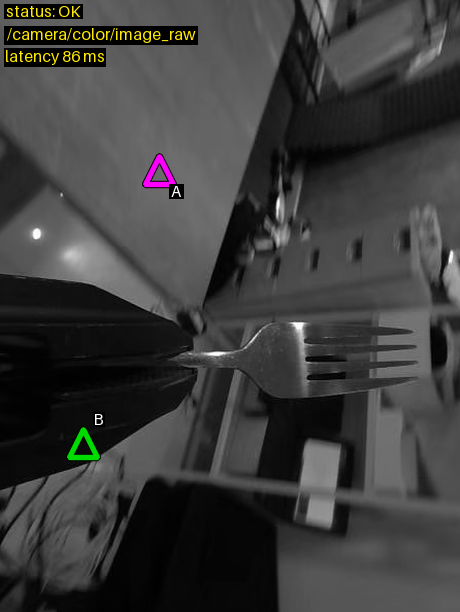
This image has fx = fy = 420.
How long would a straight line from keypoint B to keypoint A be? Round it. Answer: 33 cm
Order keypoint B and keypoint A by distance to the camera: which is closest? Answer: keypoint B
